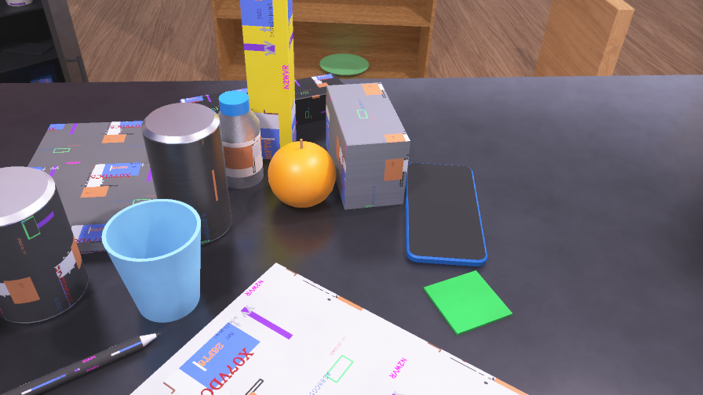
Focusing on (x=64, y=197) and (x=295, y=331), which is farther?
(x=64, y=197)

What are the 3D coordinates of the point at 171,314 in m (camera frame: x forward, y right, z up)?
(0.466, -0.147, -0.096)

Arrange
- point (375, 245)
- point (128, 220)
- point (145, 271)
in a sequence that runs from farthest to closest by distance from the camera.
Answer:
1. point (375, 245)
2. point (128, 220)
3. point (145, 271)

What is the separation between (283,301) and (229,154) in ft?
0.588

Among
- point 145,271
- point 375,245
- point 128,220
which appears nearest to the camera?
point 145,271

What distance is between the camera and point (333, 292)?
50.4 cm

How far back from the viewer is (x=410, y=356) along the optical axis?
0.453m

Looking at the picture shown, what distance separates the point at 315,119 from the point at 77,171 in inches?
11.22

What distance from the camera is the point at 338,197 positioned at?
612 mm

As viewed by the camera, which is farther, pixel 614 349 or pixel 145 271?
pixel 614 349

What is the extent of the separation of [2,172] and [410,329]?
0.348 metres

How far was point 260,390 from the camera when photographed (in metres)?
0.424

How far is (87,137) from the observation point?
66.2cm

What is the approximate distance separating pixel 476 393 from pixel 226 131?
34.1cm

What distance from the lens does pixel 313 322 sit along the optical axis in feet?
1.564

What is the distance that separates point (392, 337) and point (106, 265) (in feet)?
0.881

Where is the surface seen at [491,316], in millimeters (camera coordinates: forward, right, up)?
(486, 119, -101)

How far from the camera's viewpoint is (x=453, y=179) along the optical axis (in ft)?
2.072

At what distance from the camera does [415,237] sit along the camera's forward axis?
1.813 ft

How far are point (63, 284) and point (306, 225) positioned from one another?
223 mm

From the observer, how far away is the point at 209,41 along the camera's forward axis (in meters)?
2.727

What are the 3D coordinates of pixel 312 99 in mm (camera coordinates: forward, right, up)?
(715, -49, 122)

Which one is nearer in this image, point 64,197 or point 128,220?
point 128,220
